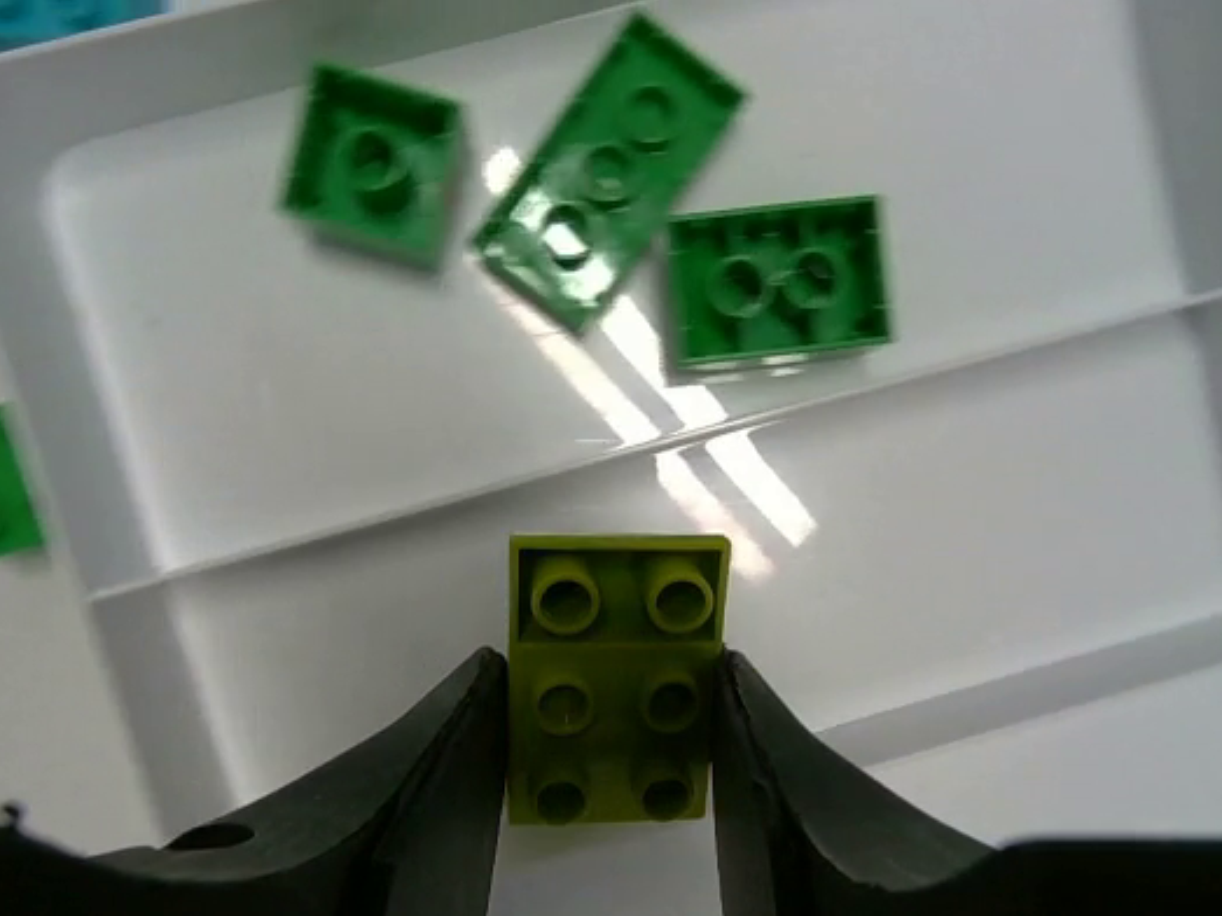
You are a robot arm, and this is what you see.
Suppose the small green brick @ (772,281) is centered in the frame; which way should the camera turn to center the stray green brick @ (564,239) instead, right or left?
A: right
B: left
B
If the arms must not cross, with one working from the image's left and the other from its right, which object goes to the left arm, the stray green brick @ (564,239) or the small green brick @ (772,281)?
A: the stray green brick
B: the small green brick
A
